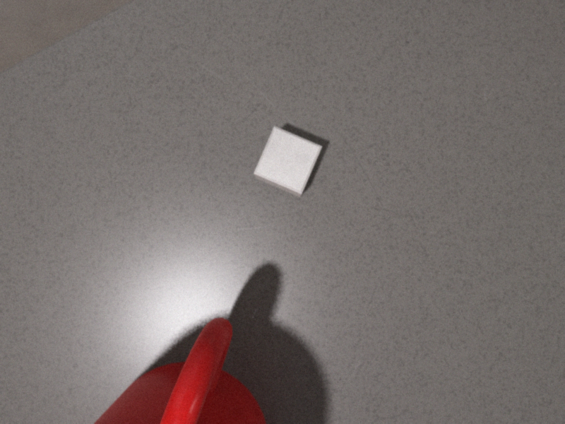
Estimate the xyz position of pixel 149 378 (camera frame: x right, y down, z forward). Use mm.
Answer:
(-60, 75, 198)

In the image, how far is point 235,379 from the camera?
0.699 ft

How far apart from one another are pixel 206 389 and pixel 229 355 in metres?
0.09

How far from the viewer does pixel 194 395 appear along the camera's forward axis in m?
0.12

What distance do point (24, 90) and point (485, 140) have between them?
23.1cm

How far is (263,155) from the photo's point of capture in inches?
7.65

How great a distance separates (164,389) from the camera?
0.18m

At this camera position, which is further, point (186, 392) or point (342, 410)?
point (342, 410)

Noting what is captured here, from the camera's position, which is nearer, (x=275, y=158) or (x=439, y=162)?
(x=275, y=158)

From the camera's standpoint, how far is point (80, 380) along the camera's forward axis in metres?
0.21

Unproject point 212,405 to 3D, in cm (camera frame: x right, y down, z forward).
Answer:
(-2.8, 7.7, 17.5)

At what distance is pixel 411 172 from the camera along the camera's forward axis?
217 mm

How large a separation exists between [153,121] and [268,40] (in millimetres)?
70

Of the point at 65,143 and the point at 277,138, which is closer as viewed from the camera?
the point at 277,138

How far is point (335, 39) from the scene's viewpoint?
219 millimetres

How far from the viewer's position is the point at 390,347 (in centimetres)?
21.5

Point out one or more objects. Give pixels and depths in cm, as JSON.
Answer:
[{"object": "block", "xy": [287, 161], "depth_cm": 19.4}]

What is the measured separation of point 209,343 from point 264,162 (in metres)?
0.09
